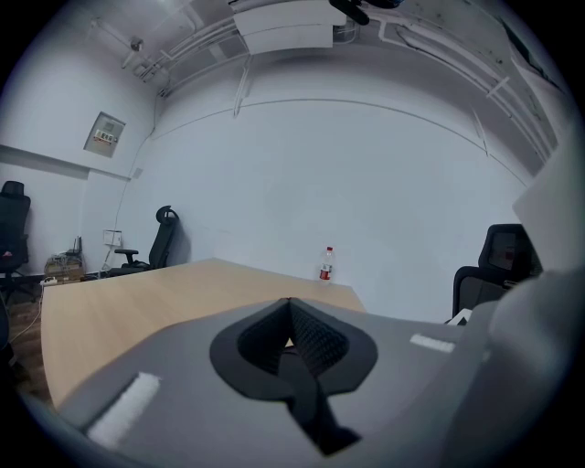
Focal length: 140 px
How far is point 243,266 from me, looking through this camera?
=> Around 929 millimeters
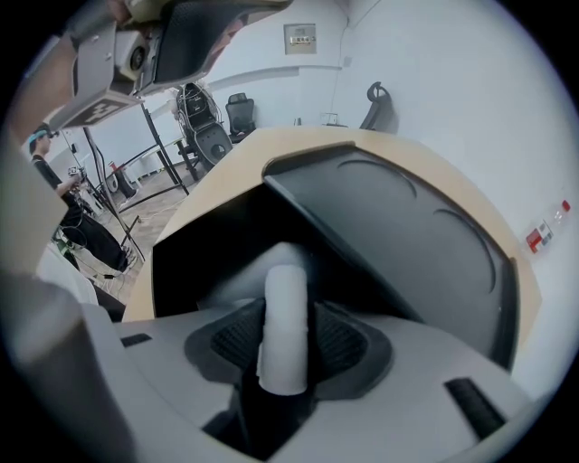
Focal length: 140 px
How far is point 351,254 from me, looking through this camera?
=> Around 85 millimeters
